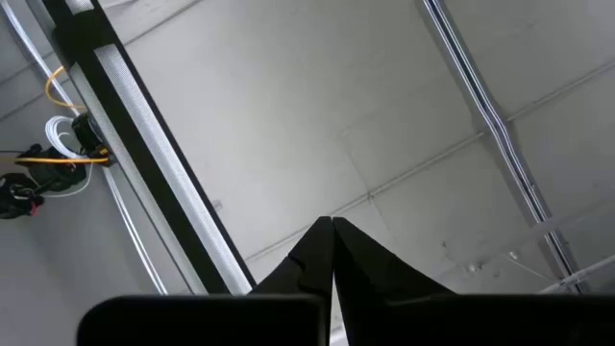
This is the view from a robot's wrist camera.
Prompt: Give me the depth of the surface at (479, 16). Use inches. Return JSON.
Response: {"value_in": 26.1}

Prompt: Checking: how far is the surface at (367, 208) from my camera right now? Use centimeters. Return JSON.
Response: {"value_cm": 72.9}

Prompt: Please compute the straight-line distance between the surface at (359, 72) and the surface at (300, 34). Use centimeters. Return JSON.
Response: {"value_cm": 15.9}

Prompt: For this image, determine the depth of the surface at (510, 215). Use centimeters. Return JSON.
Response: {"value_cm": 71.2}

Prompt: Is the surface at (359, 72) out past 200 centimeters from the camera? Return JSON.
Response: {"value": false}

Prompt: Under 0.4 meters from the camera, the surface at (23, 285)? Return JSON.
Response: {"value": false}

